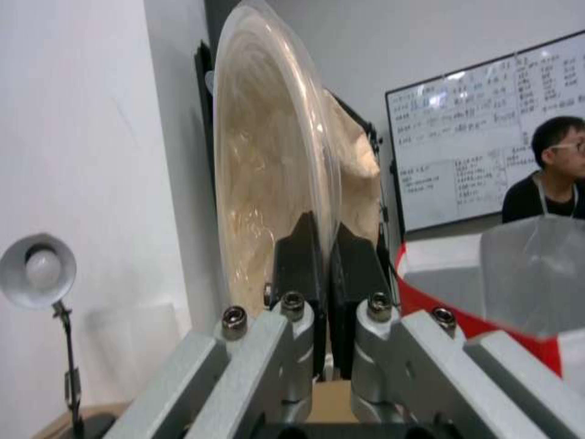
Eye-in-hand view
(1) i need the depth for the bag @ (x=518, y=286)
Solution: 0.36 m.
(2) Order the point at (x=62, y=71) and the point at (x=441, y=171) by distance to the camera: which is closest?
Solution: The point at (x=62, y=71).
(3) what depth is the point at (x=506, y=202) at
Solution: 1.66 m.
